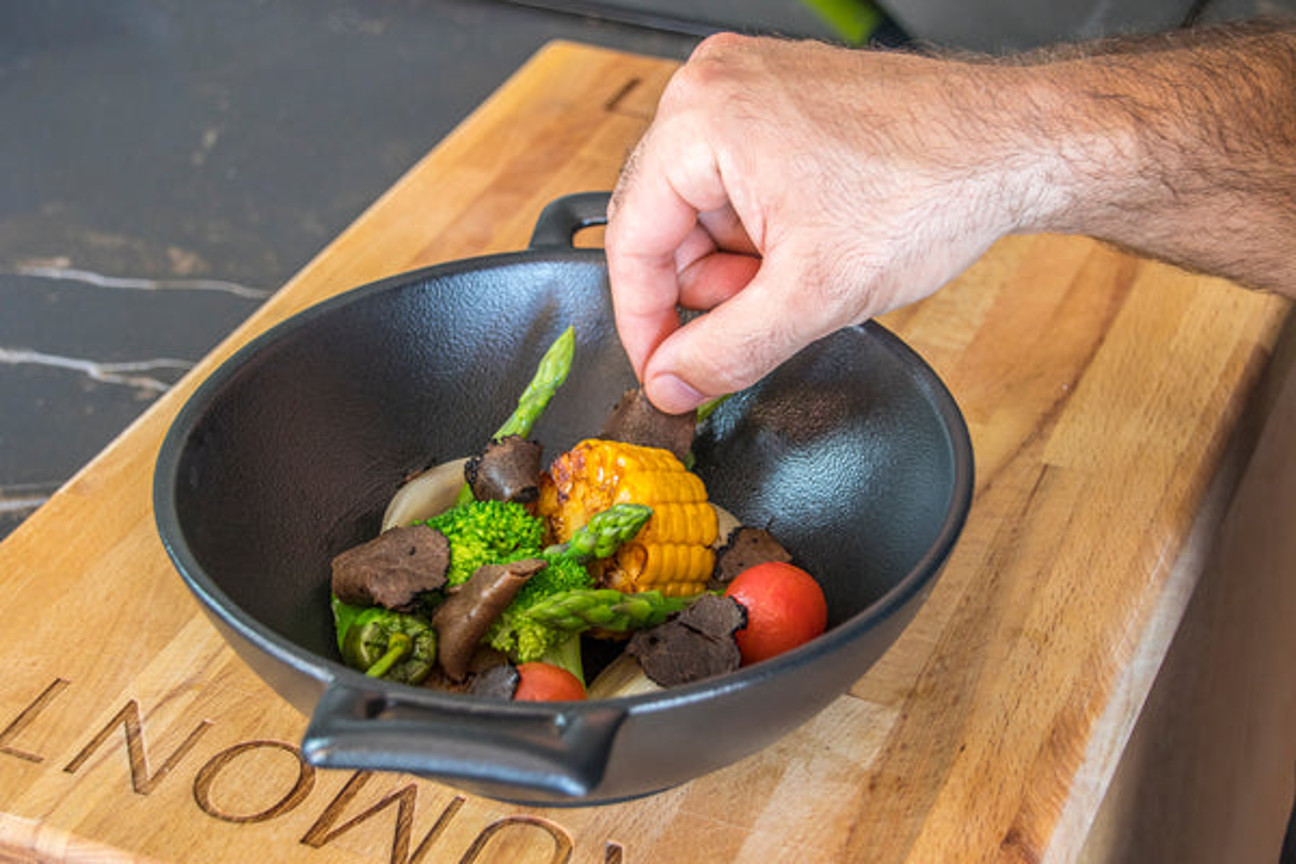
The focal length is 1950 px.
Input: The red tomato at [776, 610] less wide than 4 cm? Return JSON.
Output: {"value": true}
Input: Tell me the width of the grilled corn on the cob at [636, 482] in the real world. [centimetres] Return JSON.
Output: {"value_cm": 4}
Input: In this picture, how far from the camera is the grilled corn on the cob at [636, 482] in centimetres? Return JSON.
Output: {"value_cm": 57}
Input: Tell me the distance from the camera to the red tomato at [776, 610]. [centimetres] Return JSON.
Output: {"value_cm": 55}
